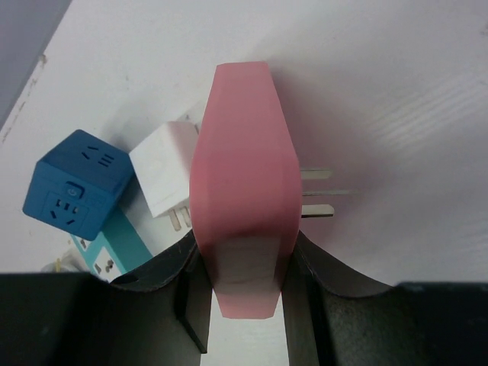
If the pink adapter were picked up and set down at the white plug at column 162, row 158, it would have traveled across the image to the left.
the white plug is the destination; in depth from the camera, the pink adapter goes farther
